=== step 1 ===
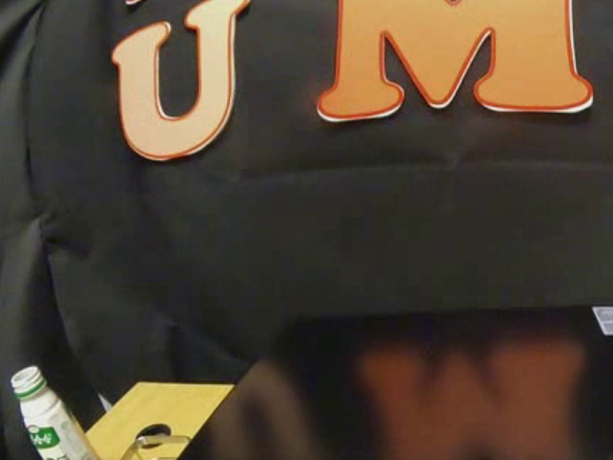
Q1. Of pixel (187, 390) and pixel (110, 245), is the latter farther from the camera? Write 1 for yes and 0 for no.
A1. 1

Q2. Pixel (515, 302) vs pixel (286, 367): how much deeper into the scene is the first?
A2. 310 mm.

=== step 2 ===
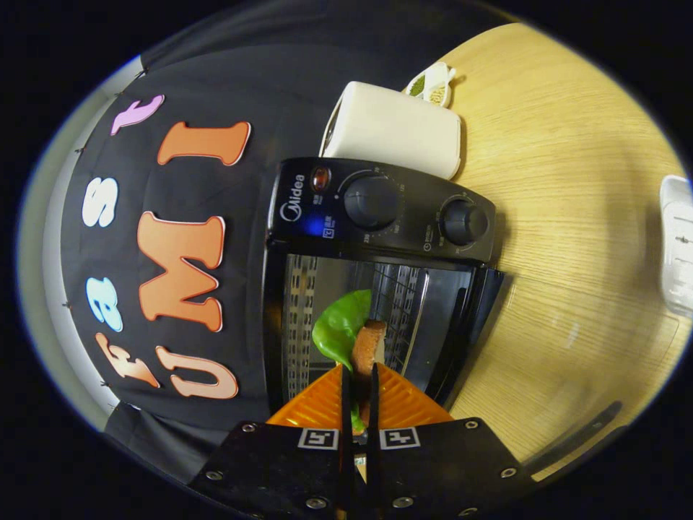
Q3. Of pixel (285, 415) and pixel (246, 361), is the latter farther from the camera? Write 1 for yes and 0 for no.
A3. 1

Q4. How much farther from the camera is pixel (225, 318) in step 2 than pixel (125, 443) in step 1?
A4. 86 mm.

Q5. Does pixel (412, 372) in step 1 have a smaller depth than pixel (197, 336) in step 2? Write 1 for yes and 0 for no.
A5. 1

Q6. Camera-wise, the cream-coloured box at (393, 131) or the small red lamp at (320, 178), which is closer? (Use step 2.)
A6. The small red lamp.

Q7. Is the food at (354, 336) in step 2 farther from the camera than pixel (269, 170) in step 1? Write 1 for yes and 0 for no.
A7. 0

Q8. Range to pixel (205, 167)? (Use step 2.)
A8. 527 mm.

